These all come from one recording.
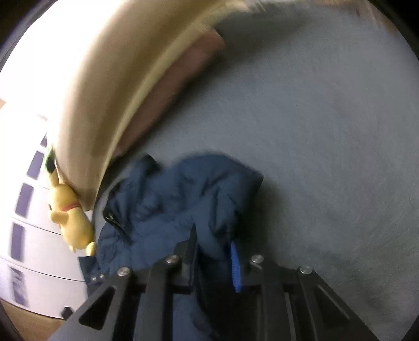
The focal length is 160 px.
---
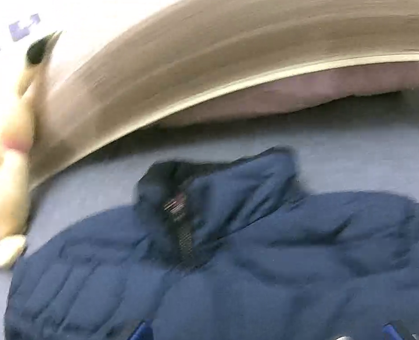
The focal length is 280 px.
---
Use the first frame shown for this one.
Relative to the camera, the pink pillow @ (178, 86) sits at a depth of 0.357 metres.
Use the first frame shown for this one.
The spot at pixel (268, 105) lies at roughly 0.203 metres from the camera.
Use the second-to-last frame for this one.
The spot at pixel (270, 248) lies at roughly 0.139 metres from the camera.
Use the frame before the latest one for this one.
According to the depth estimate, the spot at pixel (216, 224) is 0.133 metres from the camera.
